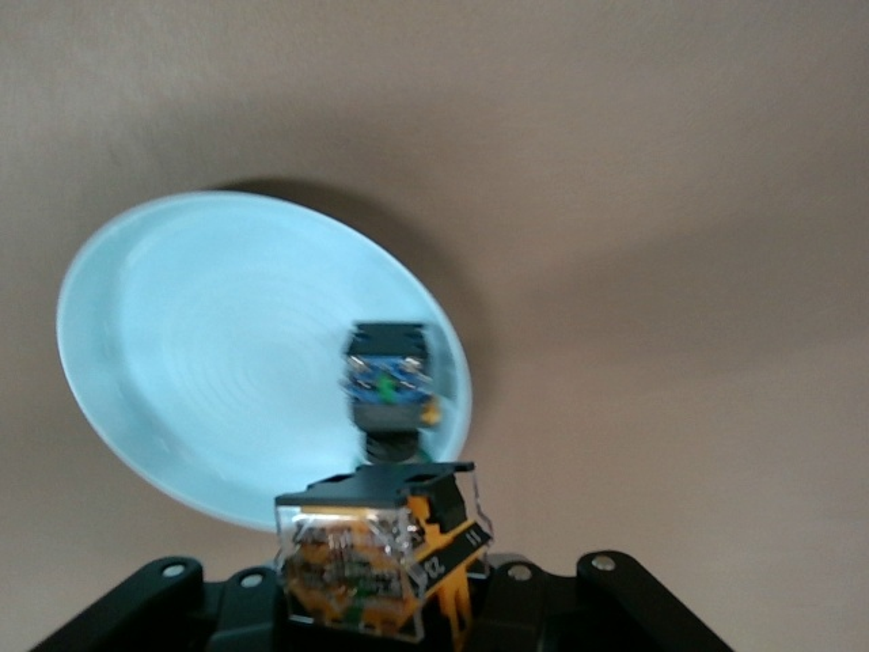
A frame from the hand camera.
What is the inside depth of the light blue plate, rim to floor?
0.8 inches
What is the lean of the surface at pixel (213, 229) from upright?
82°
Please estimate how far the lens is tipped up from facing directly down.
30°
